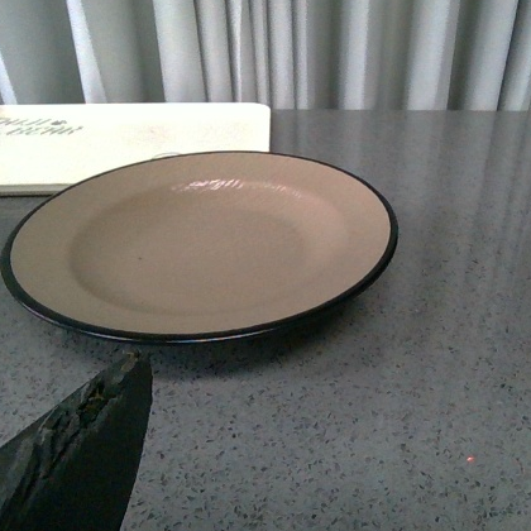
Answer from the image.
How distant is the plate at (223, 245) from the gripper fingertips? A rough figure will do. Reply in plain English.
The plate at (223, 245) is 248 mm away.

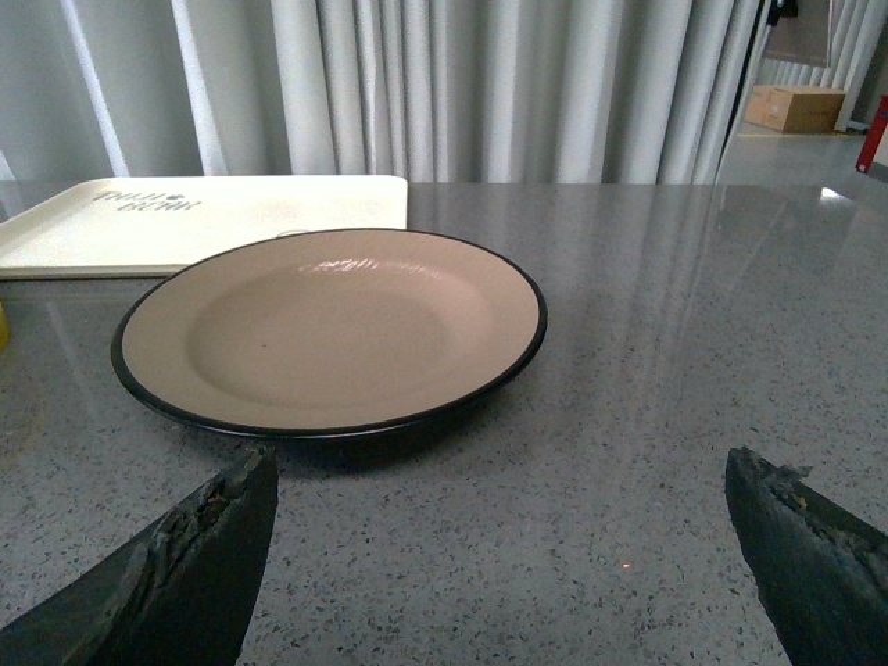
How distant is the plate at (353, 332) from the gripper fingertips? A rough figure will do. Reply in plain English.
The plate at (353, 332) is 248 mm away.

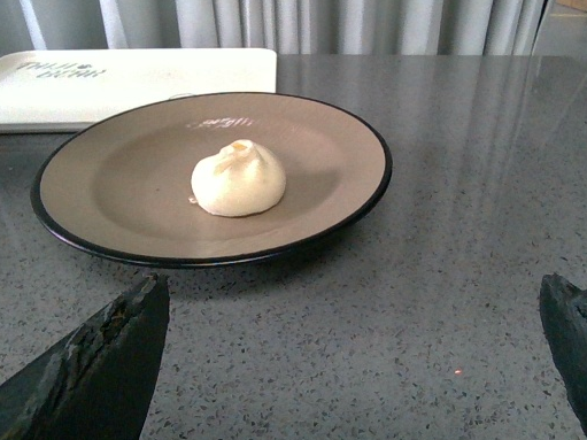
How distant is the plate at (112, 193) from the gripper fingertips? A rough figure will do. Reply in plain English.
The plate at (112, 193) is 242 mm away.

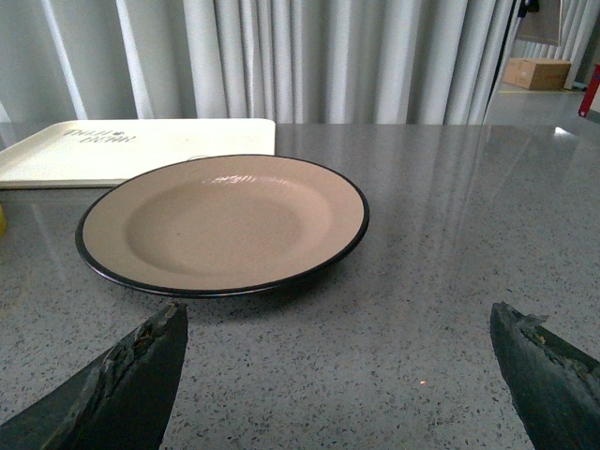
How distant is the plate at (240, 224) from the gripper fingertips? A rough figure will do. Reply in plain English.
The plate at (240, 224) is 249 mm away.

